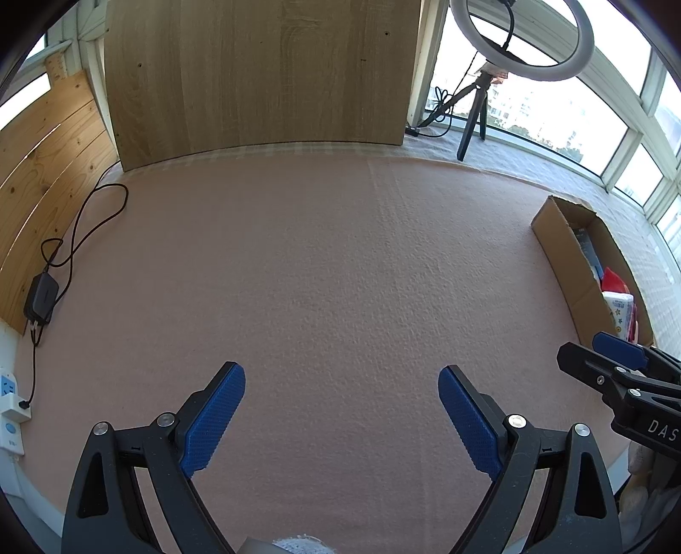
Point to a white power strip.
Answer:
(11, 409)

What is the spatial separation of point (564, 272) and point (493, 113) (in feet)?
1.60

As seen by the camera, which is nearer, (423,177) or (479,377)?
(479,377)

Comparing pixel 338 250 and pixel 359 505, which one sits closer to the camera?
pixel 359 505

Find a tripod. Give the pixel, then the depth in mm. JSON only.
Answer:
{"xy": [477, 102], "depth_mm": 344}

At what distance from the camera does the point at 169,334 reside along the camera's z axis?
20.3cm

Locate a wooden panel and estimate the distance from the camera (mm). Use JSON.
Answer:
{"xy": [260, 73], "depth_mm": 284}

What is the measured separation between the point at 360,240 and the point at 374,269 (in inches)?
1.54

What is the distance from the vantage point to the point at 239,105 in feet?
1.05

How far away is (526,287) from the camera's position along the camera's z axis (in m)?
0.26

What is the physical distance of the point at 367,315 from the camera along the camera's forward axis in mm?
229

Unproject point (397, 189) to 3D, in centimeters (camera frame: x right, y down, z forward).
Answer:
(7.5, -13.6, 32.9)

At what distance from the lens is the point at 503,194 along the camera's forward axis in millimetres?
359

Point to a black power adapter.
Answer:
[41, 296]

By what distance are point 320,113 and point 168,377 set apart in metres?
0.41

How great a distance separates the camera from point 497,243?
29.4 cm

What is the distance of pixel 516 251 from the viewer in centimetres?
29.1

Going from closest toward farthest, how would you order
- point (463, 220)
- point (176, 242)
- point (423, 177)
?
point (176, 242), point (463, 220), point (423, 177)

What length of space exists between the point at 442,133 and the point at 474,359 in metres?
0.49

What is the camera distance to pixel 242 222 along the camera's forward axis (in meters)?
0.28

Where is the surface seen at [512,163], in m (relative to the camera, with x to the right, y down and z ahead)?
(0.383, -0.285, 0.447)
